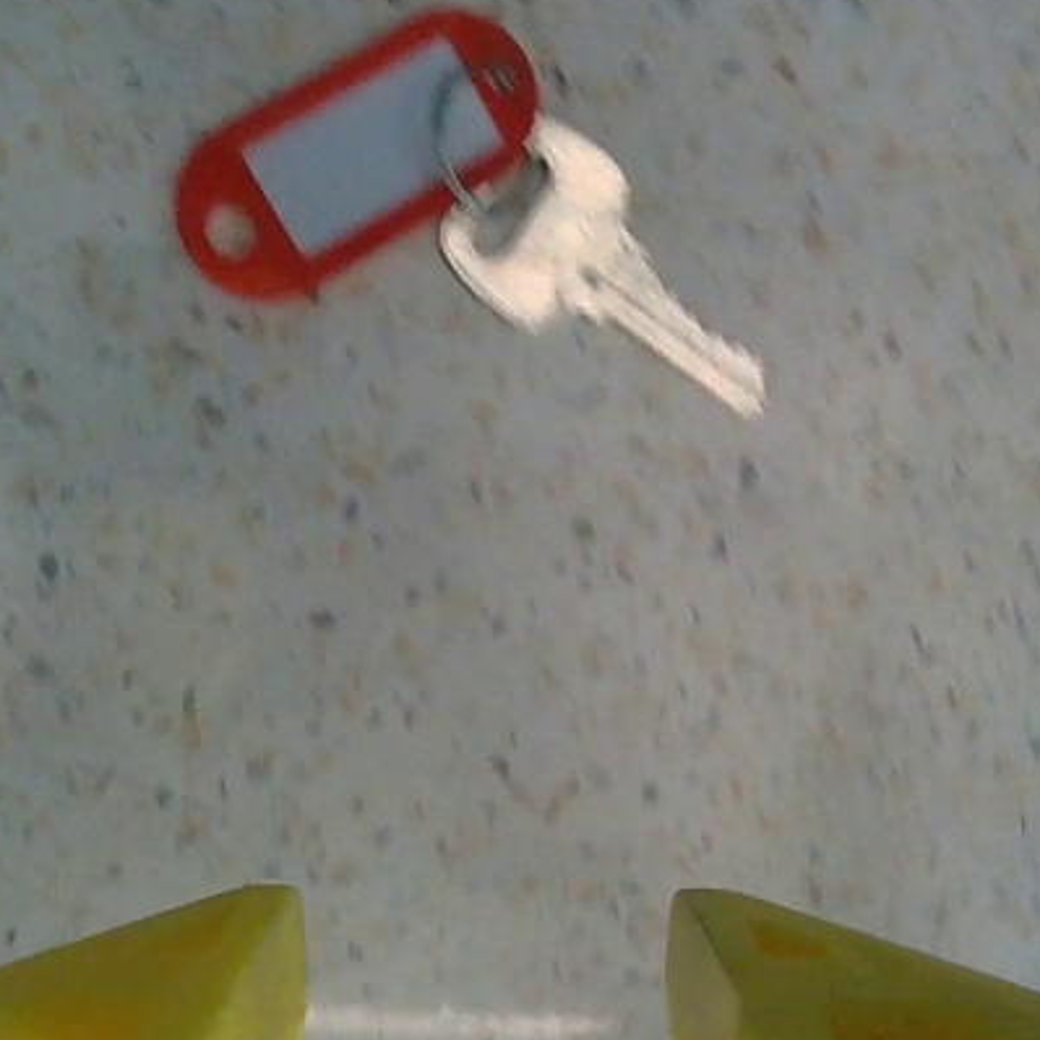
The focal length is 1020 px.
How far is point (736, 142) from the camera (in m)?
0.140
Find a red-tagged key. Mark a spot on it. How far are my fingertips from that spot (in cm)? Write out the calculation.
Where the fingertips would meet: at (485, 936), depth ~ 9.3 cm
Red-tagged key: at (324, 173), depth ~ 12.7 cm
Forward = object depth - fingertip depth = 12.7 - 9.3 = 3.4 cm
Right of the fingertips ~ -2.0 cm
Down from the fingertips ~ -8.3 cm
Distance = sqrt(forward**2 + right**2 + down**2) = sqrt(3.4**2 + (-2.0)**2 + (-8.3)**2) = 9.2 cm
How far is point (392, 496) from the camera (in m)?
0.139
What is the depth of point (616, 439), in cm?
14.5
